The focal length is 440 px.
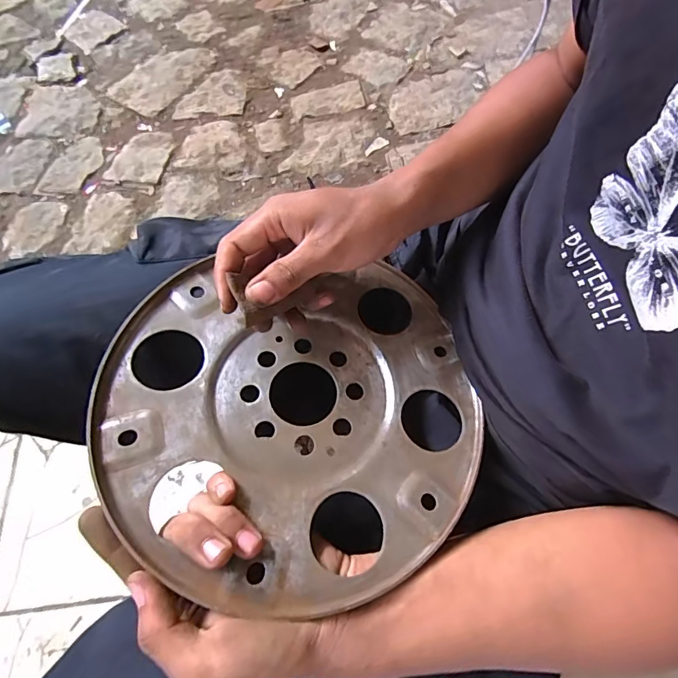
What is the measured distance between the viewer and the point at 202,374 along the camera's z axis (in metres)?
0.329

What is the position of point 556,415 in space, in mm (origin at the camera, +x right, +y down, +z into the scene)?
(143, 49, 282)

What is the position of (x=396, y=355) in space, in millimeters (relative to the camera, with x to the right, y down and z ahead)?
(48, 12, 359)

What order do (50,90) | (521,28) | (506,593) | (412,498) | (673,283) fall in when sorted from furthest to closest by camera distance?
1. (50,90)
2. (521,28)
3. (412,498)
4. (506,593)
5. (673,283)

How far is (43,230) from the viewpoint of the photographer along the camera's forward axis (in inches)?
40.44

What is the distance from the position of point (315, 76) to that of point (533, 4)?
2.002 ft

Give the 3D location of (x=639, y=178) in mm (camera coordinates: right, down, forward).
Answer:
(160, -85, 214)

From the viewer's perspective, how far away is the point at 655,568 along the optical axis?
0.877 ft

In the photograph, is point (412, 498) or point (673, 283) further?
point (412, 498)

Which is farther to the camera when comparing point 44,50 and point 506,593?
point 44,50

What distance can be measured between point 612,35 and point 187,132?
1.069 metres

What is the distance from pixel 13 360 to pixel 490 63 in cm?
117.0

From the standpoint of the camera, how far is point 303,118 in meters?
1.042

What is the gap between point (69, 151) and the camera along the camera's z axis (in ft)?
3.651

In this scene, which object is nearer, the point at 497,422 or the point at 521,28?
the point at 497,422

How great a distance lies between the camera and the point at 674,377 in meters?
0.226

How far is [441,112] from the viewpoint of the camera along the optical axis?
3.225 ft

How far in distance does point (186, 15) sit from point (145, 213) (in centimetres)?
72.2

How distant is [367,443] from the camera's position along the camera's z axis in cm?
32.3

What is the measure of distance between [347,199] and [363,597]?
0.251 metres

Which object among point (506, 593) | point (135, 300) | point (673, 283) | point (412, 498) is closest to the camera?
point (673, 283)

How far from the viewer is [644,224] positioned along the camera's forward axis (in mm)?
218

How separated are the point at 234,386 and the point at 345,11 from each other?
1.282 m
